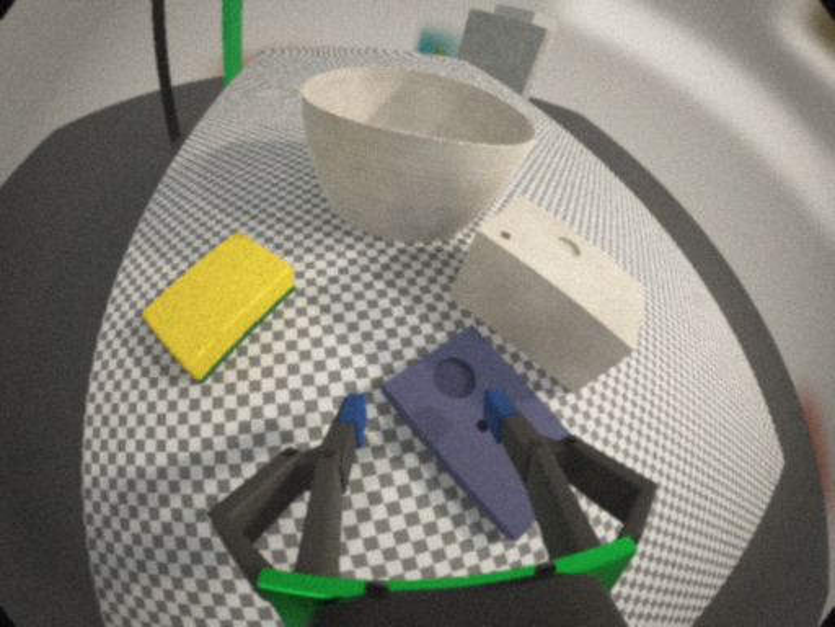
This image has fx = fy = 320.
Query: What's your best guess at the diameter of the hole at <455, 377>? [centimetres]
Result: 2.9
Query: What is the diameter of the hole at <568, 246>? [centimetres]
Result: 2.2
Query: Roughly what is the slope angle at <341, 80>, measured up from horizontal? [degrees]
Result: 87
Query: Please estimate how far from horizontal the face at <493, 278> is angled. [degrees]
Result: 90
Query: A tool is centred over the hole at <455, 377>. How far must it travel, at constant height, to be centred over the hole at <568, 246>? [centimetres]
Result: 11.3
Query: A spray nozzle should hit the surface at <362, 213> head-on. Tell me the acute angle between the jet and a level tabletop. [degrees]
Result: 18
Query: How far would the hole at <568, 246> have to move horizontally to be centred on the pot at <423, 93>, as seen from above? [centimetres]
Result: 17.8
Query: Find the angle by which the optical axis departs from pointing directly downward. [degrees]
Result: 36
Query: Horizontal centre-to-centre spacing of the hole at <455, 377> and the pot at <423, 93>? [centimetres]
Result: 21.9
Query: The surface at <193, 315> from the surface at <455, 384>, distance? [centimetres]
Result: 18.0
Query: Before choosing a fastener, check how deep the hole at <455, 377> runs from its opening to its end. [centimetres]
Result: 0.6
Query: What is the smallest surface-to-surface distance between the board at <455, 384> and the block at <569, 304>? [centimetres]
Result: 1.9
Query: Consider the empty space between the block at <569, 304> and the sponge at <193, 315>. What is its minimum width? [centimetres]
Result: 12.1
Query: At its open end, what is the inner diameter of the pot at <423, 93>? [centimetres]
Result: 21.1
